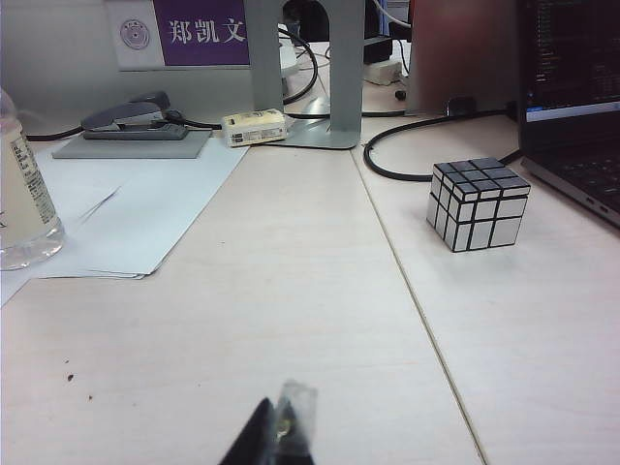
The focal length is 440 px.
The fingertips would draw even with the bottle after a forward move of 236 mm.
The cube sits 341 mm from the camera.
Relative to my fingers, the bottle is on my left.
